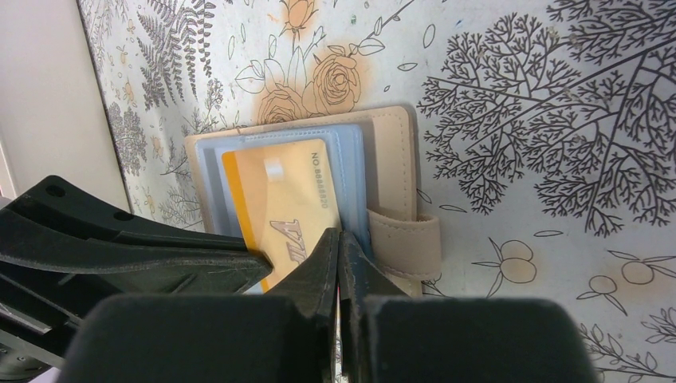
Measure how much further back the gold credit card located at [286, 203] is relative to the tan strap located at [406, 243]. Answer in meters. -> 0.032 metres
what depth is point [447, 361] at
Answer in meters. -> 0.030 metres
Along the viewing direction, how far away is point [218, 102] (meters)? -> 0.205 metres
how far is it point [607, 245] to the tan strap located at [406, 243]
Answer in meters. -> 0.060 metres
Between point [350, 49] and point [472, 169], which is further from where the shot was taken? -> point [350, 49]
